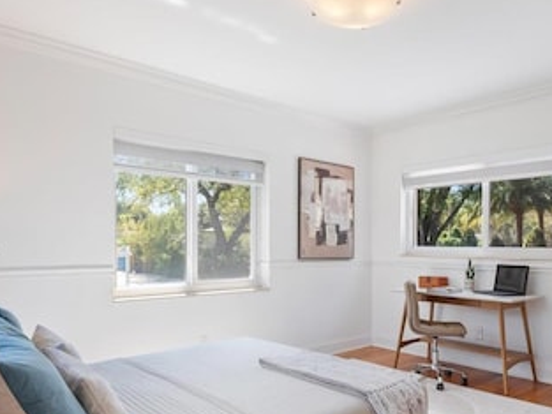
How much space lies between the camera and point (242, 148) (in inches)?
169

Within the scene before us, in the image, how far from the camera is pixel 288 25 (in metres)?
2.92

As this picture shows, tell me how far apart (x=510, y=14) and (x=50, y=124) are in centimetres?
298

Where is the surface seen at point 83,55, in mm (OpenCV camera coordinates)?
(-1276, -1011, 3499)

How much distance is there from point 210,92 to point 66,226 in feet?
5.15

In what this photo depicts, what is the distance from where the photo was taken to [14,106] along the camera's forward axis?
329 cm

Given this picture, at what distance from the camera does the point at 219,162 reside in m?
4.21

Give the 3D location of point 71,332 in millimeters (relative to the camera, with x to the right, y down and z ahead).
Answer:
(-1388, 882, 3371)

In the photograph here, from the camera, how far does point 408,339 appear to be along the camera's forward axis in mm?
4701

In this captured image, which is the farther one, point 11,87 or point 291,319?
point 291,319

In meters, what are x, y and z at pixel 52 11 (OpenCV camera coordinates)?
(-1.23, -1.08, 2.94)

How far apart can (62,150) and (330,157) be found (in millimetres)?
2528

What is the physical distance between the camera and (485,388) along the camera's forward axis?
11.3ft

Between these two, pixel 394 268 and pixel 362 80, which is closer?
pixel 362 80

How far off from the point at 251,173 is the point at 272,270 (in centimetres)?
92

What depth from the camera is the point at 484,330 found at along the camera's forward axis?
402 centimetres

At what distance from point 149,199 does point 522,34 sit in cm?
293

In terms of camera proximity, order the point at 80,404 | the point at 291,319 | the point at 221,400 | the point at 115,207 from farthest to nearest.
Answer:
the point at 291,319
the point at 115,207
the point at 221,400
the point at 80,404

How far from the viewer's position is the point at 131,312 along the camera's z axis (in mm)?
3639

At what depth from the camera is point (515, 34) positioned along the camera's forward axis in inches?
112

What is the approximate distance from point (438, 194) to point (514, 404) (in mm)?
2240

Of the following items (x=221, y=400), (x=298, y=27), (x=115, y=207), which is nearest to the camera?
(x=221, y=400)
